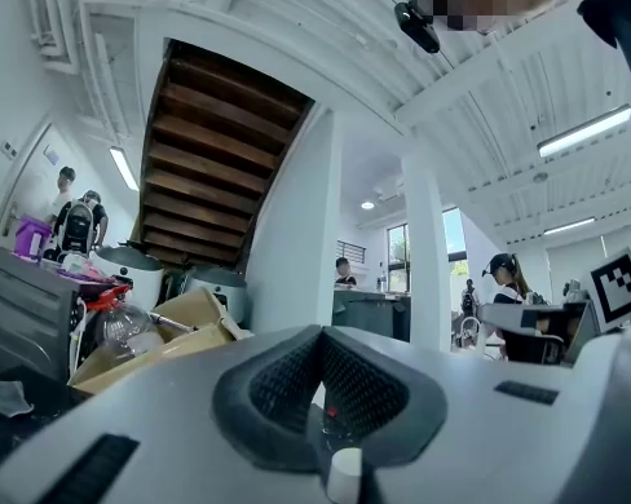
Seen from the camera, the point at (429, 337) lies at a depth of 1.17 m.
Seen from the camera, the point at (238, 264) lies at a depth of 2.45 m.
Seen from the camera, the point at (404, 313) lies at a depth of 1.53 m.
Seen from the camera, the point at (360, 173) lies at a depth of 5.52 m.
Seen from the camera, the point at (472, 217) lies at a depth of 2.73 m.
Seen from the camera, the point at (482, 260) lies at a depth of 4.67 m.
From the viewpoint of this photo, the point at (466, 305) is 3.92 m away.
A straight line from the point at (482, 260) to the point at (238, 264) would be 6.30 m long.
